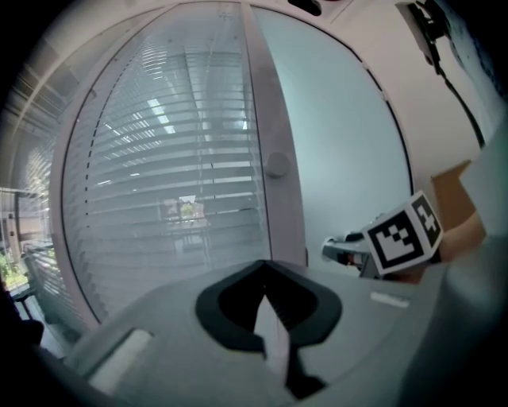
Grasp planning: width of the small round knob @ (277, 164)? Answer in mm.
32mm.

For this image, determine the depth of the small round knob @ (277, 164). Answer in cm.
13.8cm.

